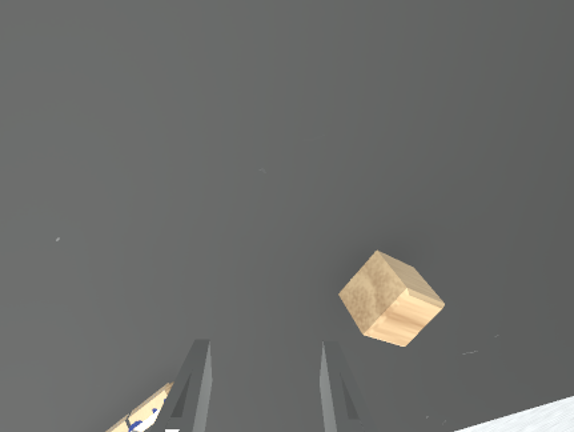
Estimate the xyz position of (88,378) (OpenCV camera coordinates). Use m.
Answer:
(-0.064, 0.052, 0.137)

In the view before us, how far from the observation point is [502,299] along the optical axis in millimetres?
196

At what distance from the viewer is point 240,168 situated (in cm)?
11.3

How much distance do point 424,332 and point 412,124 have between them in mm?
104

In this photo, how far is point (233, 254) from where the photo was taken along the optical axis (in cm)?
12.9

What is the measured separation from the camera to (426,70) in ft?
0.38

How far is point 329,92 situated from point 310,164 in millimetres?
20

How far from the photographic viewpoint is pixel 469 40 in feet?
0.38

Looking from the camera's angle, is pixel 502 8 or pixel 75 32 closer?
pixel 75 32

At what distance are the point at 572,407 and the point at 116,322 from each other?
1.084ft

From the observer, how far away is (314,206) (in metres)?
0.13

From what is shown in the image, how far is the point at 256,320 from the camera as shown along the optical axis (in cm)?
14.9

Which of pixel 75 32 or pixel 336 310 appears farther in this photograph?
pixel 336 310

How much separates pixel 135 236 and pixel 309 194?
0.163ft

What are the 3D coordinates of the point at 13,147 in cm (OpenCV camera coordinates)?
(-5.9, -1.5, 9.1)

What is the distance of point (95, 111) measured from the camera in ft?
0.30

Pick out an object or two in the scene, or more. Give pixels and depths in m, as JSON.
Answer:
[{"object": "block", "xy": [390, 300], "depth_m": 0.136}]

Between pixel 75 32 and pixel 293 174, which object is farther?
pixel 293 174
